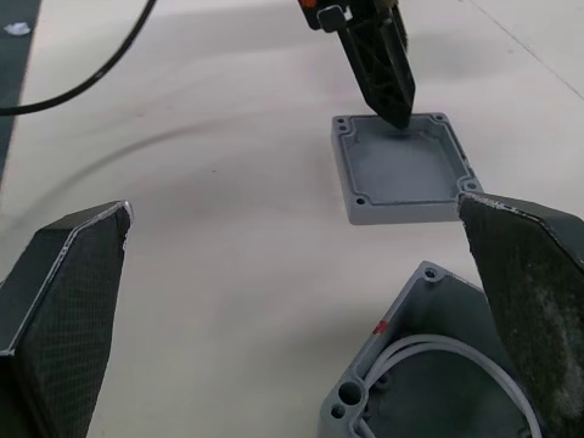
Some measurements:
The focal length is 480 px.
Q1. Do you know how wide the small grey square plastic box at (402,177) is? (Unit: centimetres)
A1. about 6.9 centimetres

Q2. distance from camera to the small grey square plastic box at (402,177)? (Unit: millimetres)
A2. about 258 millimetres

